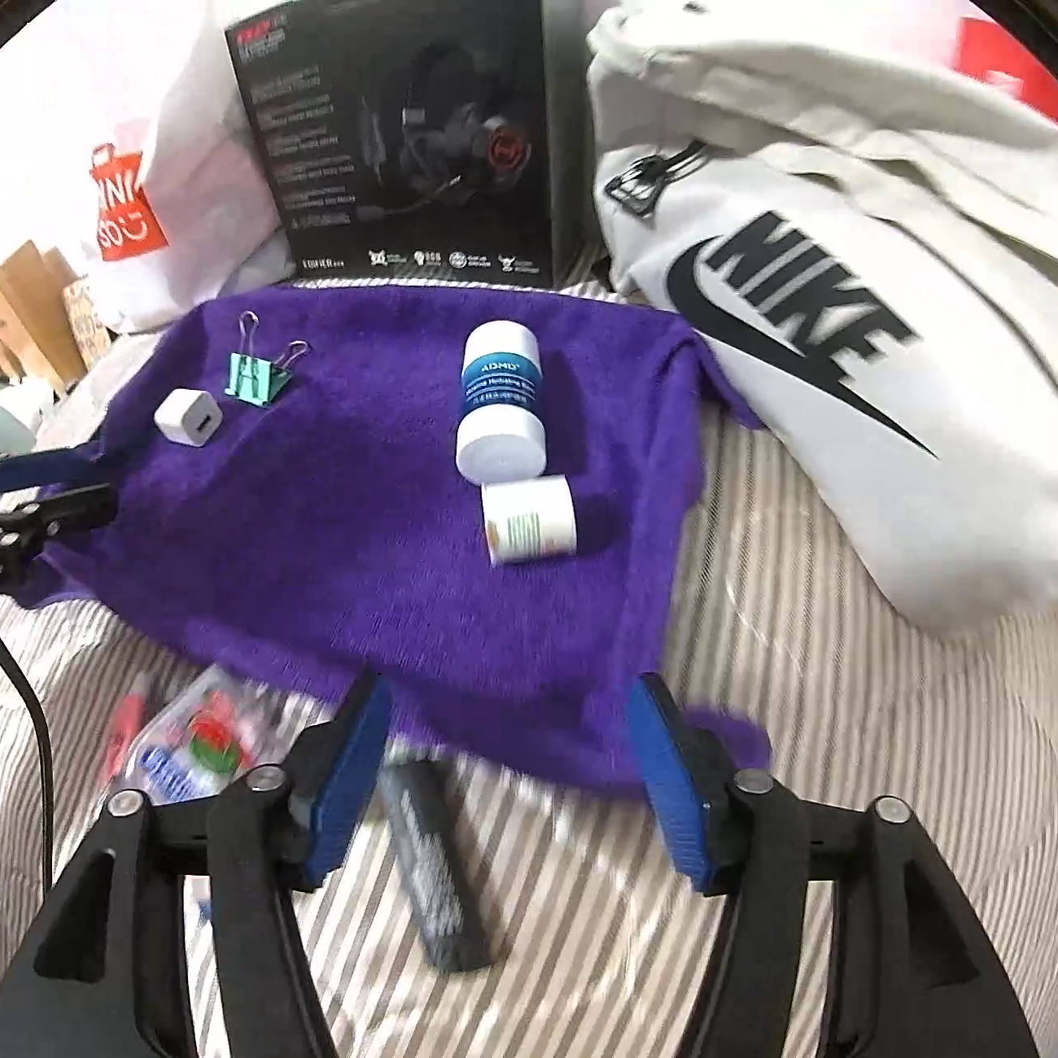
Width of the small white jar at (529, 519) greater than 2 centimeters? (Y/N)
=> Y.
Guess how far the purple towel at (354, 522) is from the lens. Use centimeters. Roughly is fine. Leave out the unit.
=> 21
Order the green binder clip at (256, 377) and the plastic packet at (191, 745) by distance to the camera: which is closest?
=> plastic packet
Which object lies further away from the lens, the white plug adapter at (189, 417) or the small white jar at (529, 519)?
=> white plug adapter
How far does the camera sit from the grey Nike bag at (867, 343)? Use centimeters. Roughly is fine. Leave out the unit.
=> 13
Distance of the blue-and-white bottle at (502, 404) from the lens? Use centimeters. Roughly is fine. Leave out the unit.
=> 19
